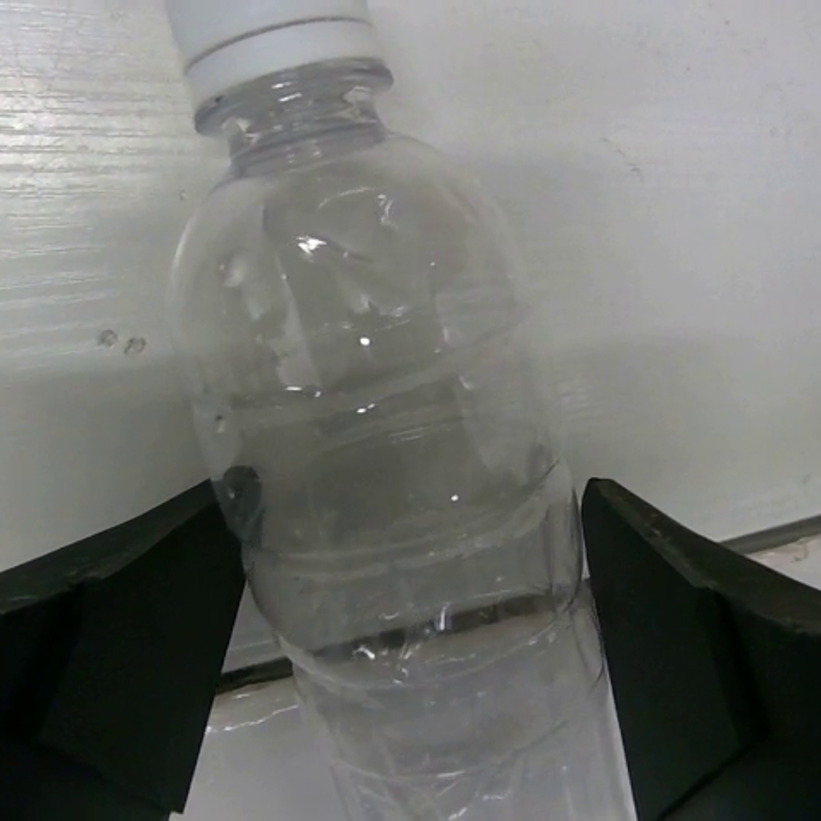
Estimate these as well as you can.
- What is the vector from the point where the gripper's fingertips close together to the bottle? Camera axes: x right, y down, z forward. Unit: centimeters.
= (-0.5, -0.3, -0.3)
